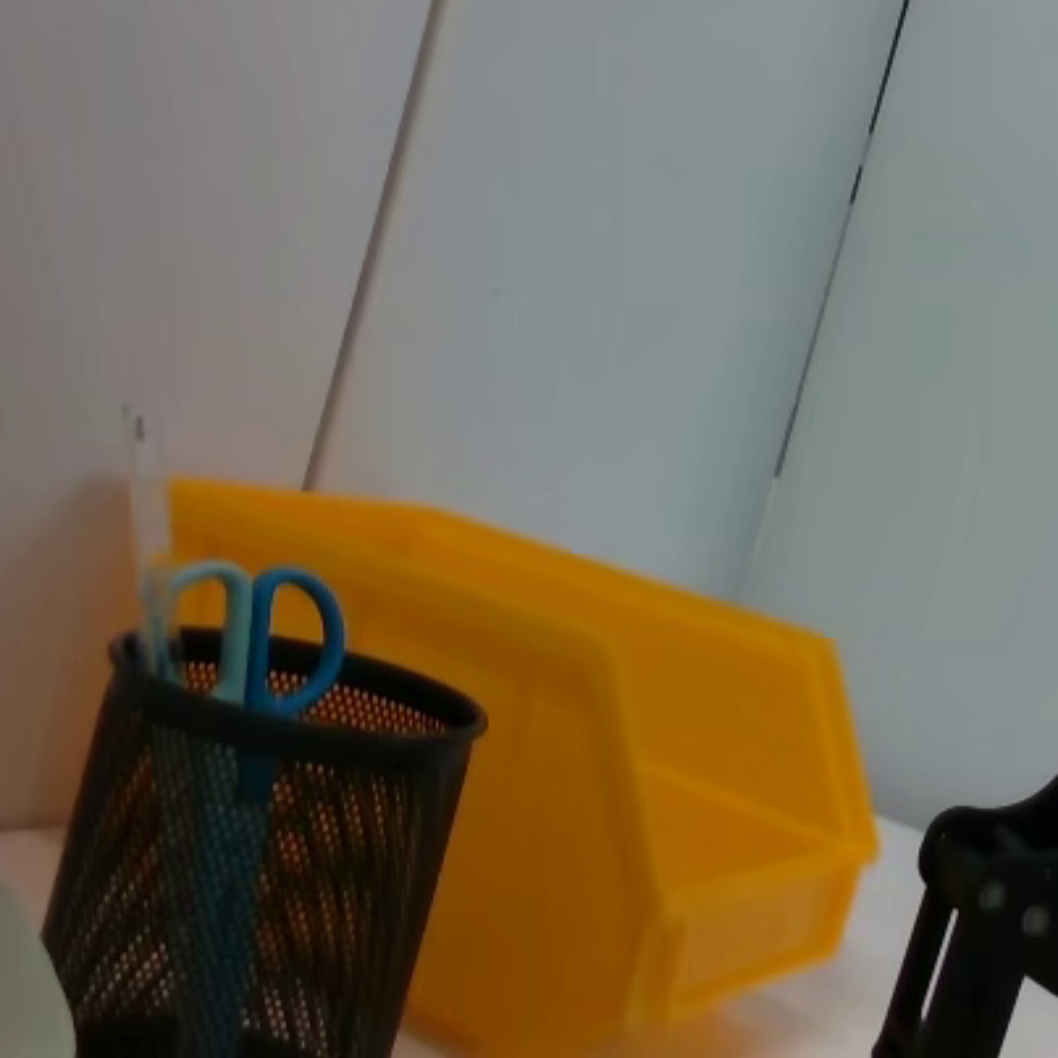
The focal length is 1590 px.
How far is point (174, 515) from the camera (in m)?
0.49
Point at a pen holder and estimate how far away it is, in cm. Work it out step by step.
Location: (253, 854)
Edge pixels: (72, 820), (426, 906)
Size in pixels = sqrt((426 - 72)**2 + (906 - 820)**2) = 364 px
Physical size ~ 7.6 cm
Distance = focal length * physical size / size in pixels = 1590 * 7.6 / 364 = 33.2 cm
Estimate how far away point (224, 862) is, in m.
0.32
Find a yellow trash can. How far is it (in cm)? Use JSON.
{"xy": [731, 833], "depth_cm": 52.8}
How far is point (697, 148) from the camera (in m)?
0.76
